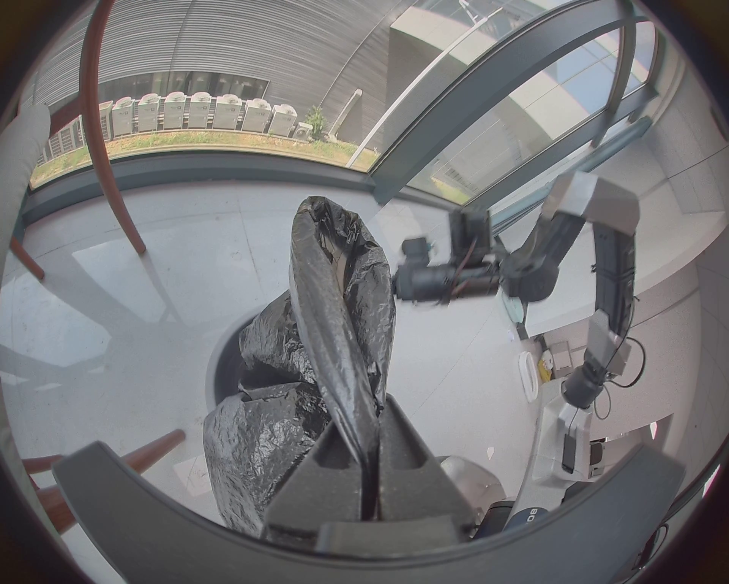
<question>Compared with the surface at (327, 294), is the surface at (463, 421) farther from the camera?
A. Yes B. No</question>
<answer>A. Yes</answer>
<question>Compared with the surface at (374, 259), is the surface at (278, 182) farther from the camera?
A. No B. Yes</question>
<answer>B. Yes</answer>
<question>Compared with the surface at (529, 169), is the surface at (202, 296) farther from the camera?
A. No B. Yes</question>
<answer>A. No</answer>
